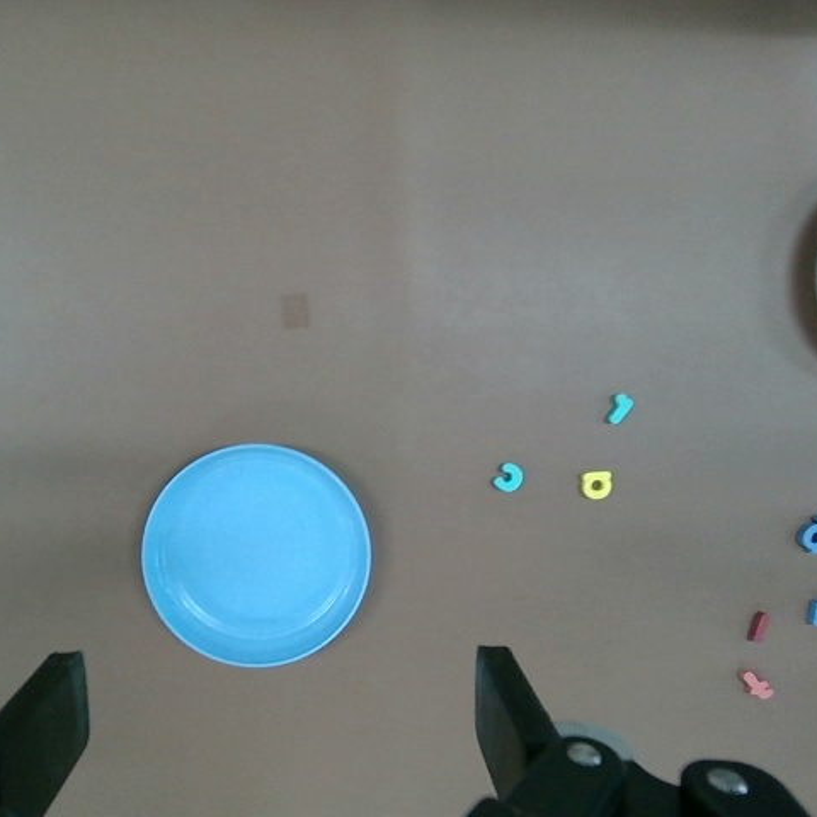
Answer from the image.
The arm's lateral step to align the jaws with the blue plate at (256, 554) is 5.4 centimeters to the left.
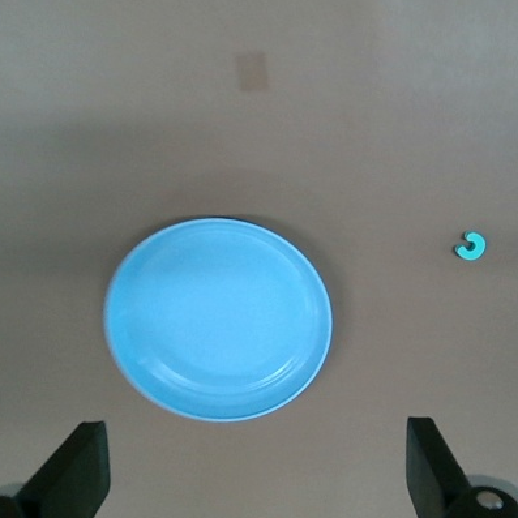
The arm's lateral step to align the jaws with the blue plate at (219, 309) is 5.6 centimeters to the left.
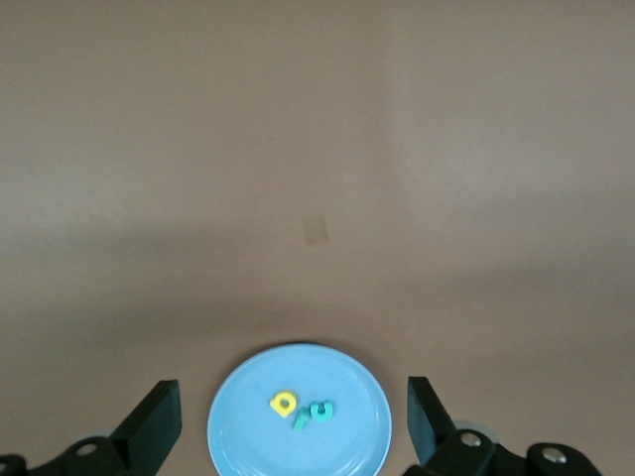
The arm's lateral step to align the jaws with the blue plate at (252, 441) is 6.6 centimeters to the left.
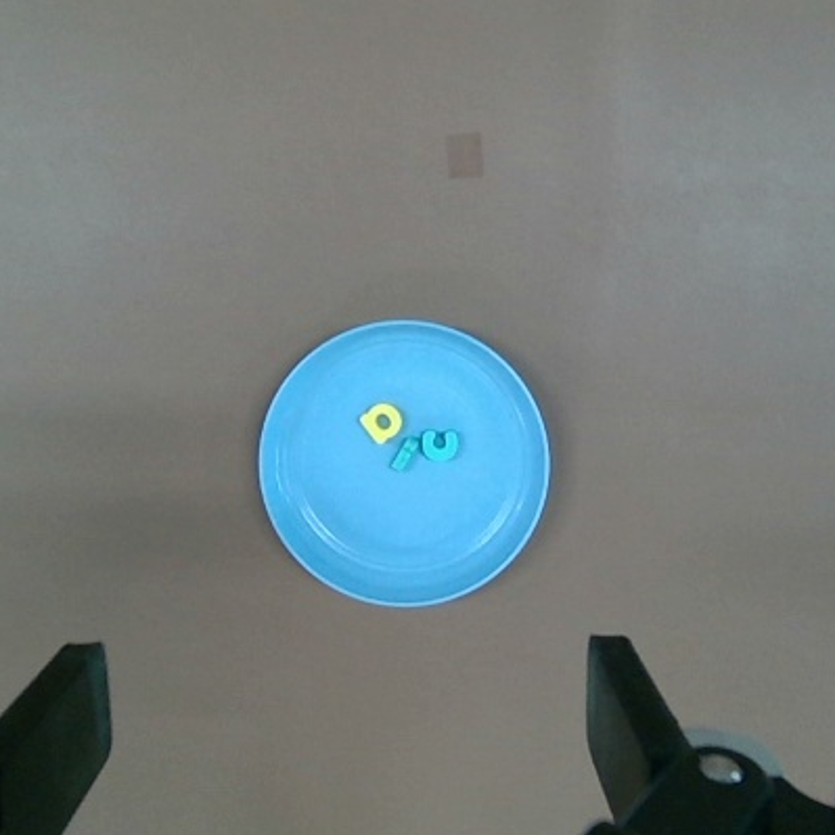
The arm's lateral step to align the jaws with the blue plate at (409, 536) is 1.3 centimeters to the right.
